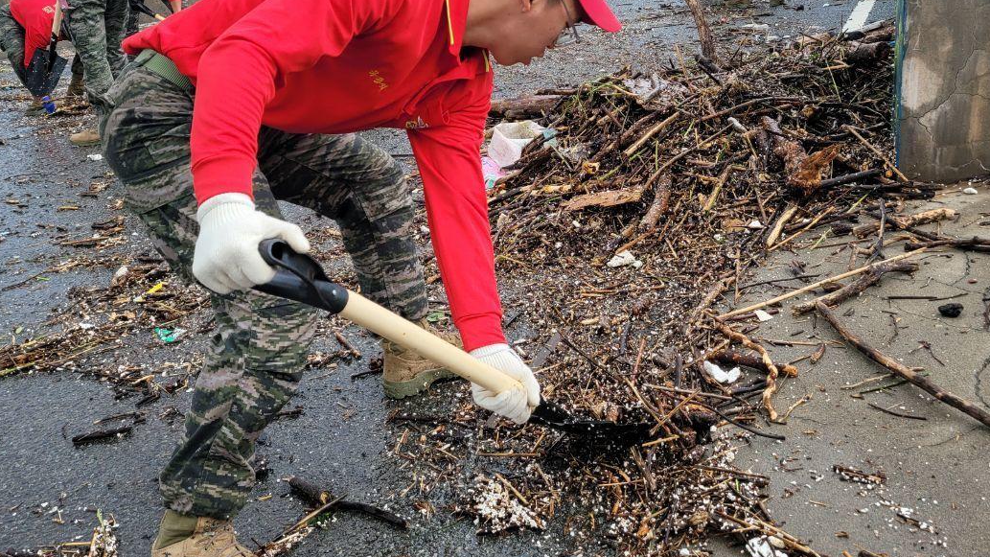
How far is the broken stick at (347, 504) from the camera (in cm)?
262.1
